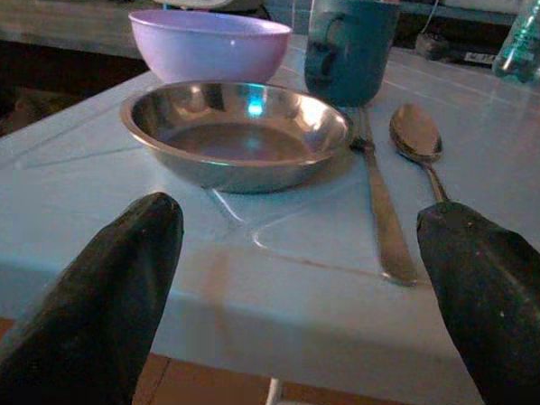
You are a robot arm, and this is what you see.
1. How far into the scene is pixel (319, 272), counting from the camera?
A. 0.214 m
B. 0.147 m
B.
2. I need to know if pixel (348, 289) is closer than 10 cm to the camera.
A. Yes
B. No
B.
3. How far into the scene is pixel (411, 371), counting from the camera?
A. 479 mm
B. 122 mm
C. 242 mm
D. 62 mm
B.
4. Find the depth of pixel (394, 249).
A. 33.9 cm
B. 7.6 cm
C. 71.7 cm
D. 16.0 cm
D.
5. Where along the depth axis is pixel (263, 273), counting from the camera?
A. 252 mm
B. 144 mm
B.
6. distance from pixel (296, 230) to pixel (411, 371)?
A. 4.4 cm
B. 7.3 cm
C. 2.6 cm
B.
